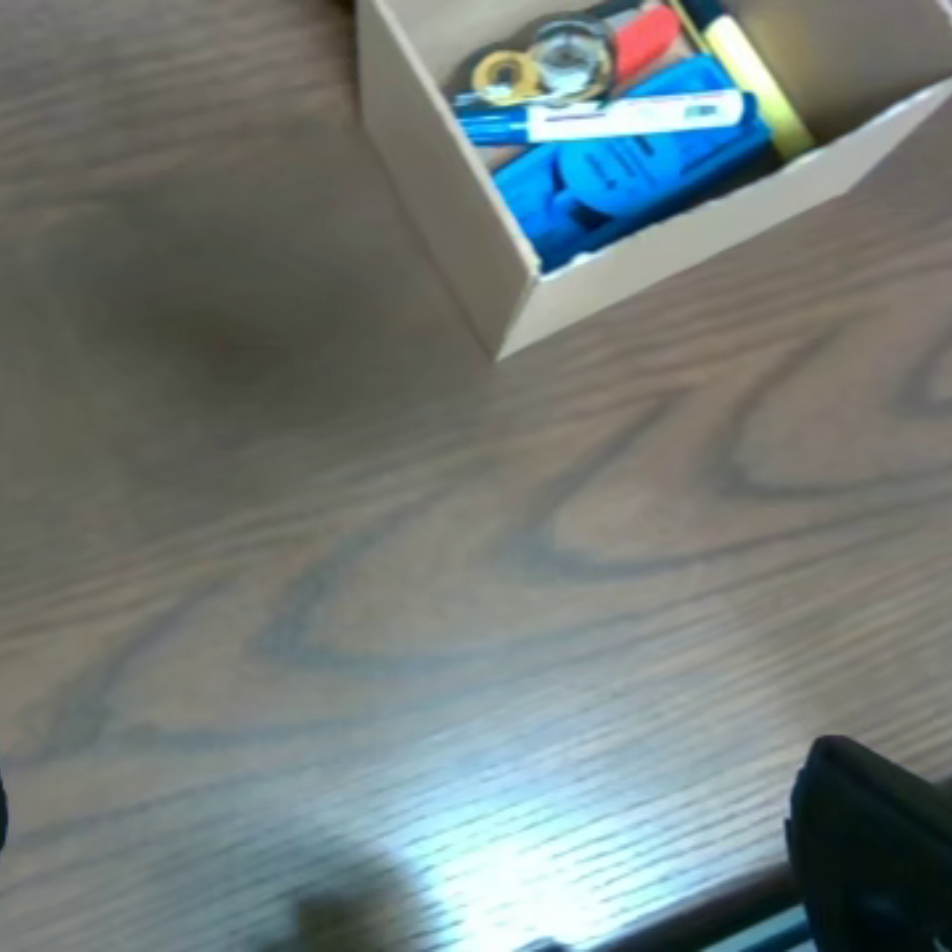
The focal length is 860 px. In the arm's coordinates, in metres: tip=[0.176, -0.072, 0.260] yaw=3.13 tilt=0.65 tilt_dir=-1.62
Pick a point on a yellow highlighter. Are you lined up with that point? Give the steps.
Yellow highlighter: at (757, 80)
Going straight down, the gripper lands at: (369, 682)
Offset right in the image ~ 0.173 m
Offset up in the image ~ 0.269 m
Image right, in the arm's axes = (cos(yaw), sin(yaw)) = (cos(3.13), sin(3.13)) = (-1.000, 0.012)
Image up, in the arm's axes = (-sin(yaw), cos(yaw)) = (-0.012, -1.000)
Move = offset right * image right + offset up * image up = 0.173 * (-1.000, 0.012) + 0.269 * (-0.012, -1.000) = (-0.176, -0.267) m
New position = tip + move = (0.176, -0.072) + (-0.176, -0.267) = (0.000, -0.339) m
Length of the move = sqrt((-0.176)**2 + (-0.267)**2) = 0.320 m
Lined up (within 0.02 m)? 0.320 >= 0.02, so no
